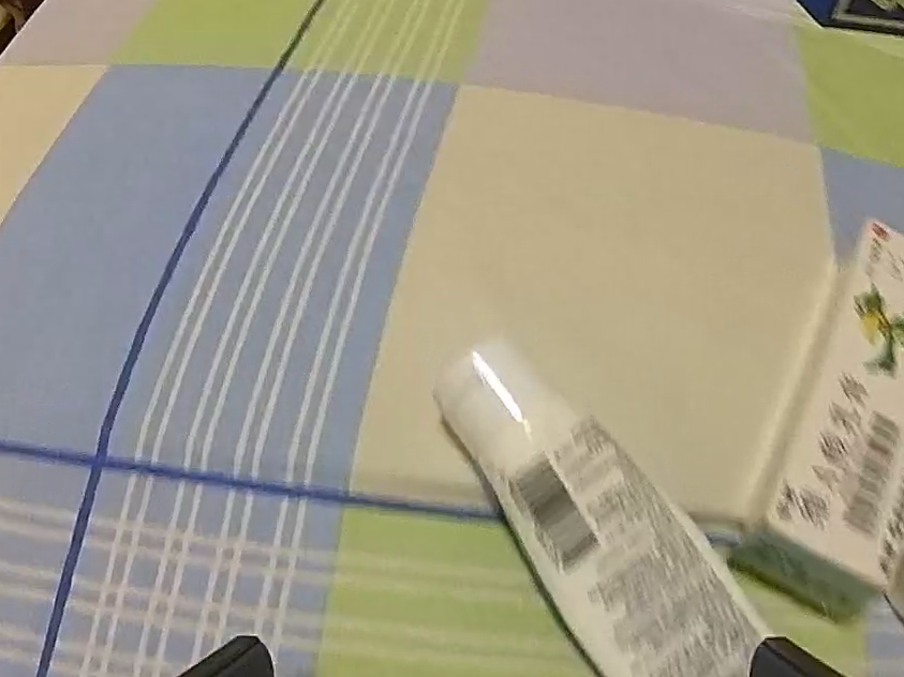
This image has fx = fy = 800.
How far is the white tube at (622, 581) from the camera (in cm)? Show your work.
Real size ≈ 4.1 cm
Edges: (564, 623), (697, 529)
Size in pixels = √((697 − 564)² + (623 − 529)²) = 163 px
Depth = focal length × real size ÷ size in pixels = 800 × 4.1 ÷ 163 = 20.1 cm
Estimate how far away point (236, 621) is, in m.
0.188
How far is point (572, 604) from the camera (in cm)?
18.8
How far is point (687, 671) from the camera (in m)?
0.186
